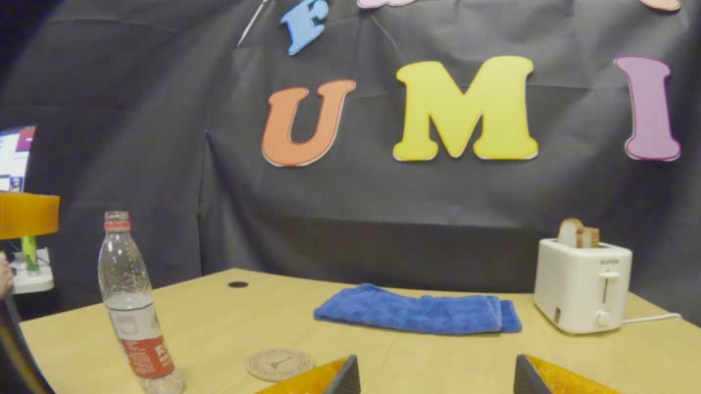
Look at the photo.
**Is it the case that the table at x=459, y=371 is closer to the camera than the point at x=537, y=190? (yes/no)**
Yes.

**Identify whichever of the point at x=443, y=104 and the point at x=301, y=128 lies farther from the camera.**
The point at x=301, y=128.

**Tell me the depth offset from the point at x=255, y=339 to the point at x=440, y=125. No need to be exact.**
12 inches.

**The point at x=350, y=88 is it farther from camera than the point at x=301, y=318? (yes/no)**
Yes.

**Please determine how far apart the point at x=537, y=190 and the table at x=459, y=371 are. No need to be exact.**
20 inches.

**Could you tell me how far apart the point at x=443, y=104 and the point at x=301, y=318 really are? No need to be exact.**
25 inches.

